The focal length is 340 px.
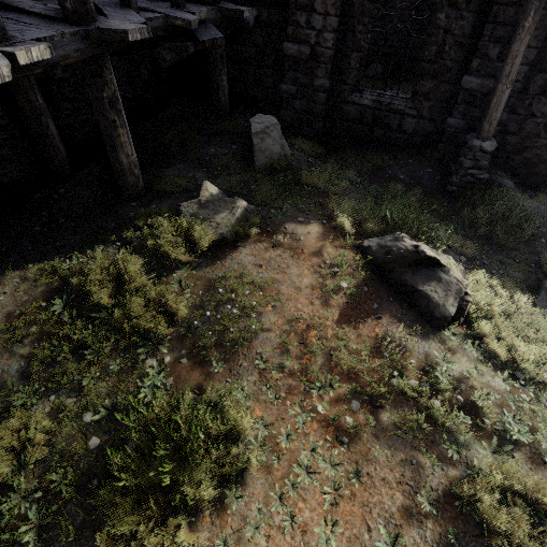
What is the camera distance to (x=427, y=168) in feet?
31.6

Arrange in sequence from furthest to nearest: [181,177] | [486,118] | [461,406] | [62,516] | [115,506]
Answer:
[486,118] > [181,177] > [461,406] > [62,516] > [115,506]

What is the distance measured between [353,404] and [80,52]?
18.8ft

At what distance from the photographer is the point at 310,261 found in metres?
5.29

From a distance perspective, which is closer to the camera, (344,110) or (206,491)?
(206,491)

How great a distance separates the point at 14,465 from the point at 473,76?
1144 cm

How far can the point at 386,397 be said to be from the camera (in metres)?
3.81

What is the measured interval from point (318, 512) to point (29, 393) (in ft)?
10.8

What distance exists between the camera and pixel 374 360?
13.6ft

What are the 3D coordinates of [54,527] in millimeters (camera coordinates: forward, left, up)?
(3021, 1993, -2314)

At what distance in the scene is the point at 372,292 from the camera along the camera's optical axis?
495 cm

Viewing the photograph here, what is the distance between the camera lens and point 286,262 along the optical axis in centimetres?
528

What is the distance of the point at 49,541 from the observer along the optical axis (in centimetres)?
295

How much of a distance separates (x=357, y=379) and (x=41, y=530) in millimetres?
3376

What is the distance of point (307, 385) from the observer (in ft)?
12.8

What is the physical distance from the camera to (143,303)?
4.71m

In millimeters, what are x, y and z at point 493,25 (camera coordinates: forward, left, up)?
(8117, -5020, 5612)

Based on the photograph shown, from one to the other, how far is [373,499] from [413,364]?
150 centimetres

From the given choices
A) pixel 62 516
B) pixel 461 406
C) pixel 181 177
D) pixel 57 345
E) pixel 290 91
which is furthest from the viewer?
pixel 290 91

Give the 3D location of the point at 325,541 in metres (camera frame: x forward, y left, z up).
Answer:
(2.88, -0.46, -2.37)

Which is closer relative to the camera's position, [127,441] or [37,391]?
[127,441]

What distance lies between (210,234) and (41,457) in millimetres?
3527
